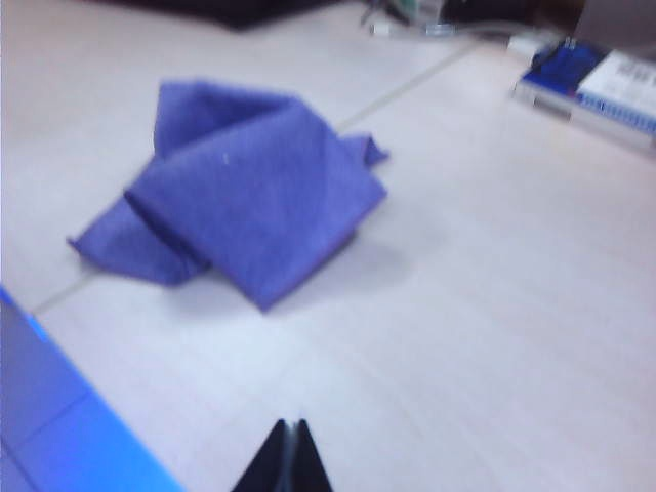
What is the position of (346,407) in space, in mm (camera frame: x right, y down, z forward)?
(7, 88, 253)

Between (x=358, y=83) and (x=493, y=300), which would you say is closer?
(x=493, y=300)

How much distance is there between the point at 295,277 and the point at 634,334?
215 millimetres

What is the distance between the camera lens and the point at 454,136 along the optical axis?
439 mm

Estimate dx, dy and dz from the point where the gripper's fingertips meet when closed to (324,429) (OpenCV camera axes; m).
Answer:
(0.004, 0.059, 0.148)

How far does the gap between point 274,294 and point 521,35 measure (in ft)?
1.584

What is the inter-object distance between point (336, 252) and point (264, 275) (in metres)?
0.061

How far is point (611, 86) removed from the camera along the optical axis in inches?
17.93

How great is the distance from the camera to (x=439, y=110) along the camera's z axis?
471 millimetres

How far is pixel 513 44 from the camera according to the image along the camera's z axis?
564 mm

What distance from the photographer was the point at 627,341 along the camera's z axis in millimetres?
288

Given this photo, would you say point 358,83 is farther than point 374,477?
Yes

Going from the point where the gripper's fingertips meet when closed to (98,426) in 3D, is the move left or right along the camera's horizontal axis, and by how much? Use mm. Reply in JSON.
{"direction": "left", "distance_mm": 111}

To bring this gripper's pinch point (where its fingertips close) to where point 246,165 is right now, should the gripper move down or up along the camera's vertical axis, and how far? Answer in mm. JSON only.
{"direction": "up", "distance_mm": 85}

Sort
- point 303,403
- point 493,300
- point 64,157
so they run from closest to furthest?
point 303,403
point 493,300
point 64,157

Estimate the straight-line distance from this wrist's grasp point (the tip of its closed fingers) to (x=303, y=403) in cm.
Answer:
16.5

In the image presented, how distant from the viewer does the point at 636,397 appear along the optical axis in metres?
0.263

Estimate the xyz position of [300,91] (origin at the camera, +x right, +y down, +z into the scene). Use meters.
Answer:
(-0.034, -0.160, 0.488)

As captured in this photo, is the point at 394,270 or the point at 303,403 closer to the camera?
the point at 303,403

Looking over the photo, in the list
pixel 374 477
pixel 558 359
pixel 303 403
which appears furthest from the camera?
pixel 558 359

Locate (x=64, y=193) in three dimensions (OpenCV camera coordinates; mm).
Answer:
(-210, -40, 364)

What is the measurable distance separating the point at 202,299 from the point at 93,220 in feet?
0.328

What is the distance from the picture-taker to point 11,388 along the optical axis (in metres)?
0.252

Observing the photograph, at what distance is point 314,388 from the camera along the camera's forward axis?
0.259m

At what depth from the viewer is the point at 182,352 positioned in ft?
0.892

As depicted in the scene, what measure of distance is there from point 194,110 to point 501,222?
23.9 centimetres

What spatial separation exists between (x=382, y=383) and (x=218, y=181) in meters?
0.150
